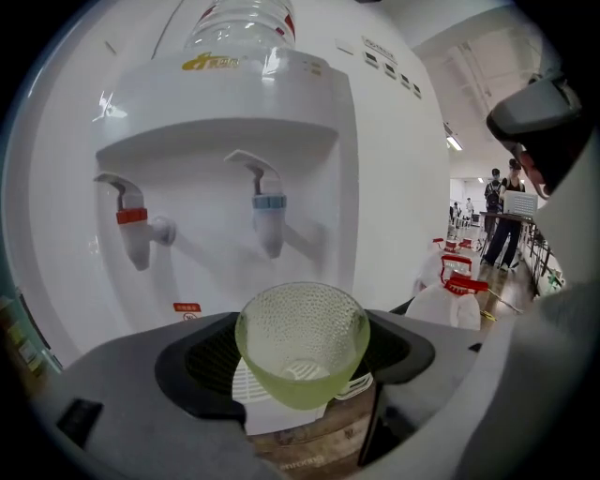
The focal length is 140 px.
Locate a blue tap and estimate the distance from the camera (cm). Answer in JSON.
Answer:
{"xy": [266, 211], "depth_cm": 8.9}

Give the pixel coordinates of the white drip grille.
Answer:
(251, 389)

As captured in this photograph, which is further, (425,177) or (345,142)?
(425,177)

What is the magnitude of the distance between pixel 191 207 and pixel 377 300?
76.7 centimetres

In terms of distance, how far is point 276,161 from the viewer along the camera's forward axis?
0.12 meters

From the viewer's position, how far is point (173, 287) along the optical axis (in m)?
0.12

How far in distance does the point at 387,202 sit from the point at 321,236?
0.53m

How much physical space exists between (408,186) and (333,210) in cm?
67.0

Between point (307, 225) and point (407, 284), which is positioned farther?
point (407, 284)

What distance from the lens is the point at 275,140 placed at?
0.11 meters

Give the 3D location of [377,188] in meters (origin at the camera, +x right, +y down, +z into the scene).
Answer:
(0.301, -0.202, 0.496)

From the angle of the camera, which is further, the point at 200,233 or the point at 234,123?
the point at 200,233

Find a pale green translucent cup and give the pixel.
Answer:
(302, 343)

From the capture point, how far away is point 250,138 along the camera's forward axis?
0.11 metres

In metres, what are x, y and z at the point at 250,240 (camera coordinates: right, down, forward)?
(-0.050, 0.000, 0.137)

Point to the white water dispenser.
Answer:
(233,112)

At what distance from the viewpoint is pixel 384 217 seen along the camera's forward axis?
1.751 ft

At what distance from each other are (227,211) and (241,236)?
0.03 meters

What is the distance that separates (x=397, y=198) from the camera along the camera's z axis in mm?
543

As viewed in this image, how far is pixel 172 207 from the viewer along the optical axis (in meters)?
0.11

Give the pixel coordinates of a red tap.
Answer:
[130,231]

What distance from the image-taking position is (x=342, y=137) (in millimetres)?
123
